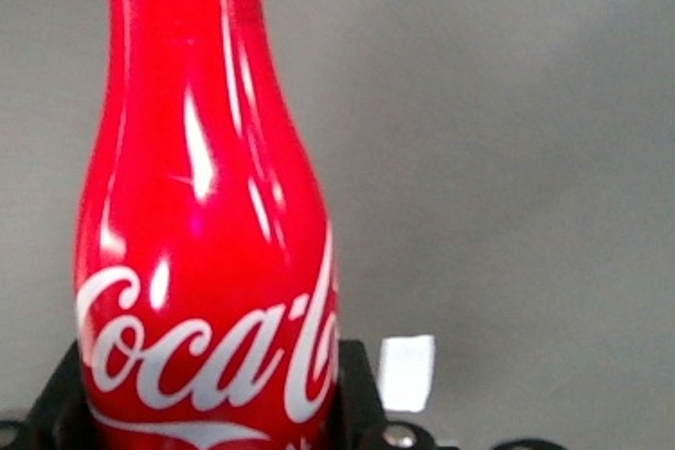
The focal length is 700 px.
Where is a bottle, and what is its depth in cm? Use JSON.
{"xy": [202, 261], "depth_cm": 10.9}
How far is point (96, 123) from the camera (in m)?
0.248
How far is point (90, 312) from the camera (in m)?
0.117
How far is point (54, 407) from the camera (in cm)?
11.9
